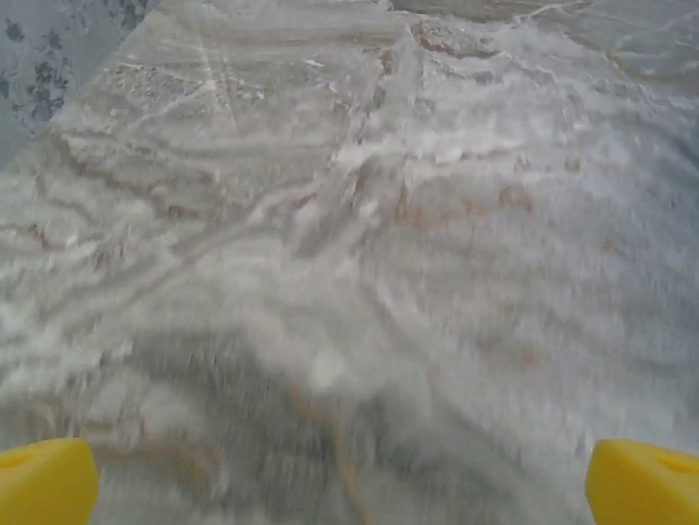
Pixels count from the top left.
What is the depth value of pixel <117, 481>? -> about 5.8 inches
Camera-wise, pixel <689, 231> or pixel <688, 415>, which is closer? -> pixel <688, 415>
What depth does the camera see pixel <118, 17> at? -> about 14.6 inches
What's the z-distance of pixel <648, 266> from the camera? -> about 7.4 inches
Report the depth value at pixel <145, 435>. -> about 6.1 inches
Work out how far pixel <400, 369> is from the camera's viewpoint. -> about 6.6 inches
